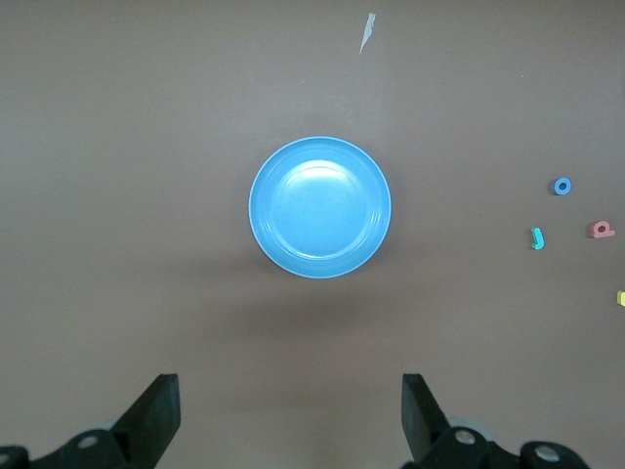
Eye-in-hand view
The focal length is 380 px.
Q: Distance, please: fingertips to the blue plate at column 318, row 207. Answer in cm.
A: 39.2
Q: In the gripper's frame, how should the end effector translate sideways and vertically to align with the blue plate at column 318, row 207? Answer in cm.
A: right: 1.4 and up: 7.3
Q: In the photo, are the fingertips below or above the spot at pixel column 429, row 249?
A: below
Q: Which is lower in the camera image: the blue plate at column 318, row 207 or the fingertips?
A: the fingertips
